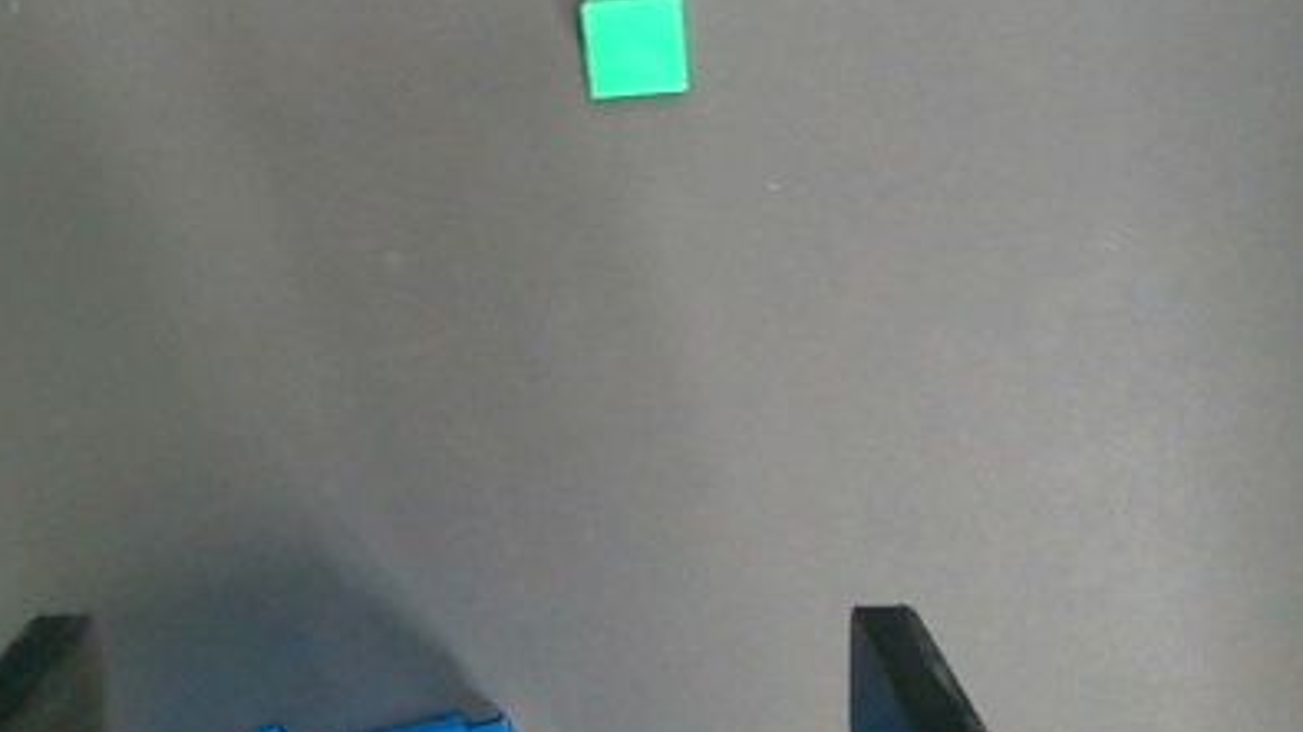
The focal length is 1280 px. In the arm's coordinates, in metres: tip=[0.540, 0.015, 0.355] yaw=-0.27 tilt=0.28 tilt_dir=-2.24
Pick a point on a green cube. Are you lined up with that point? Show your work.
Green cube: pixel (635, 47)
Going straight down, the gripper lands at: (632, 66)
Error right in the picture ≈ 0.001 m
Error up in the picture ≈ 0.008 m
Picture right, in the arm's axes = (cos(yaw), sin(yaw)) = (cos(-0.27), sin(-0.27)) = (0.964, -0.267)
Picture up, in the arm's axes = (-sin(yaw), cos(yaw)) = (0.267, 0.964)
Move = error right × picture right + error up × picture up = 0.001 × (0.964, -0.267) + 0.008 × (0.267, 0.964) = (0.003, 0.007) m
Goal = tip + move = (0.540, 0.015) + (0.003, 0.007) = (0.543, 0.022) m
Distance to move = √(0.003² + 0.007²) = 0.008 m
Lined up (within 0.02 m)? 0.008 < 0.02, so yes
